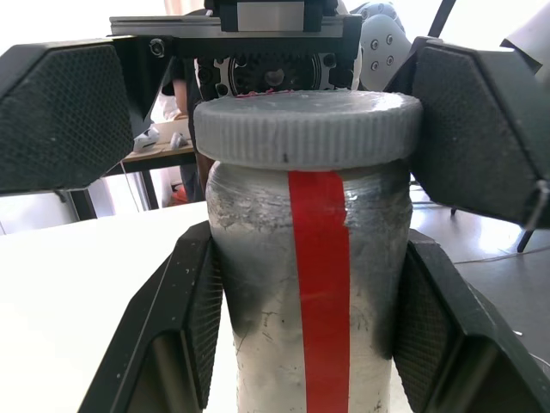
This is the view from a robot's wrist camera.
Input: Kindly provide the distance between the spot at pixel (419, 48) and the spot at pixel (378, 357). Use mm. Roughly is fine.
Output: The spot at pixel (378, 357) lies at a distance from the spot at pixel (419, 48) of about 69 millimeters.
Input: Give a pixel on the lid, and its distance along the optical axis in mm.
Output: (308, 129), 57 millimeters
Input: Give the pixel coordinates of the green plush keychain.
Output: I don't see the green plush keychain anywhere in the frame.
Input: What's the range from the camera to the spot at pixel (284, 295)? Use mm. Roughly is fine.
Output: The camera's distance to the spot at pixel (284, 295) comes out to 69 millimeters.
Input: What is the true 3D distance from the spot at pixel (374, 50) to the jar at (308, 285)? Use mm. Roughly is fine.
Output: The vector from the spot at pixel (374, 50) to the jar at (308, 285) has a length of 185 millimeters.
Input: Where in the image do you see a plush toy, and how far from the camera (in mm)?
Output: I can't tell, because I don't see any plush toy.
